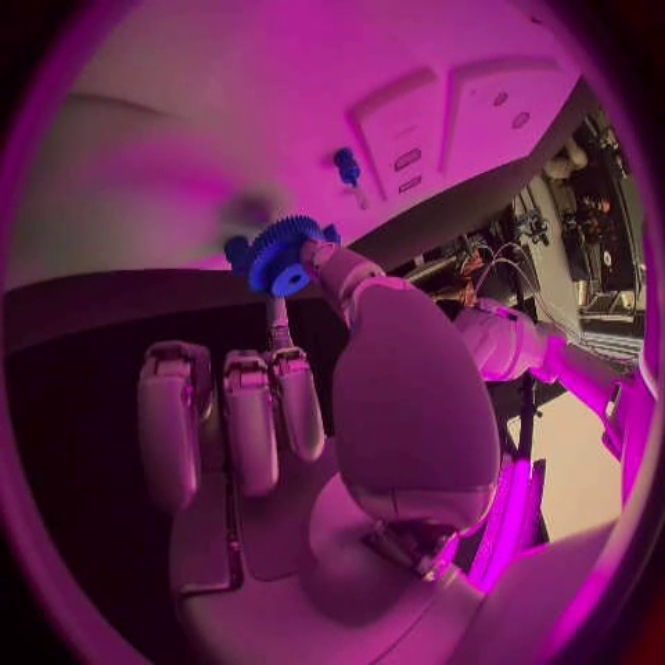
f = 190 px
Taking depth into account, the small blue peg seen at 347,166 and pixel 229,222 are 9.1 centimetres apart.
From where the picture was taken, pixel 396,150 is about 10.5 centimetres away.
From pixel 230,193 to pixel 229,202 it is 0.8 centimetres.
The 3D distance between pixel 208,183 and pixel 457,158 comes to 21.0 centimetres.
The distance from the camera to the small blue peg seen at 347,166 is 10.5 centimetres.
